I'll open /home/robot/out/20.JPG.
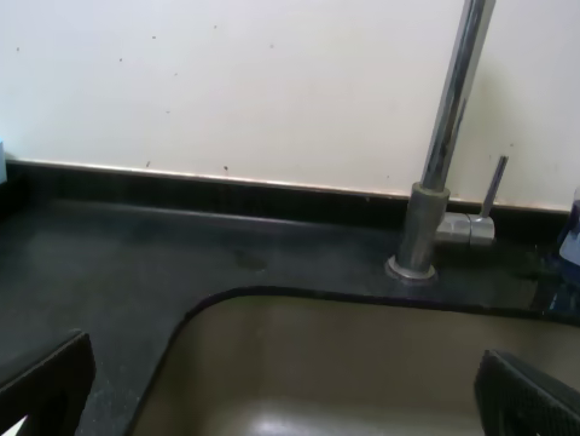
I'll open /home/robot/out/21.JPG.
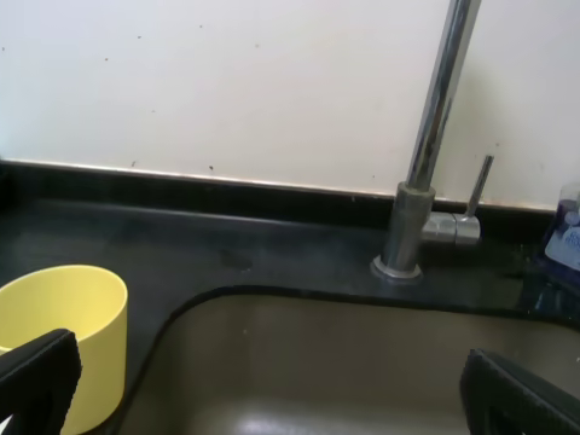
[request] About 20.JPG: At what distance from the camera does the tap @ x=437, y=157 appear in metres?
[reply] Around 0.375 m
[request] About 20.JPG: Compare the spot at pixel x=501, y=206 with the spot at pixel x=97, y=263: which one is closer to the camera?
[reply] The spot at pixel x=97, y=263
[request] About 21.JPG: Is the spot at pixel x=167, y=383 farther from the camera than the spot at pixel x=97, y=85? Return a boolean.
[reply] False
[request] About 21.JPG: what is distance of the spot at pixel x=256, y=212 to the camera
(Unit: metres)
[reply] Around 0.498 m
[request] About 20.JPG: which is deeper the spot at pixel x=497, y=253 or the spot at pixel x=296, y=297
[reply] The spot at pixel x=497, y=253
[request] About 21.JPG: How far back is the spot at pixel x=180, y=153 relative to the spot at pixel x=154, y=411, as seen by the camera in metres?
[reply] Around 0.190 m
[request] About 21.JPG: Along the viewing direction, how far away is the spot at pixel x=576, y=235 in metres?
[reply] Around 0.438 m
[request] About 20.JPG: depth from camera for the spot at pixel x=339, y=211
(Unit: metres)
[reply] Around 0.493 m
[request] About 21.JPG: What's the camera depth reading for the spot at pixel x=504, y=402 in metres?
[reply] Around 0.082 m
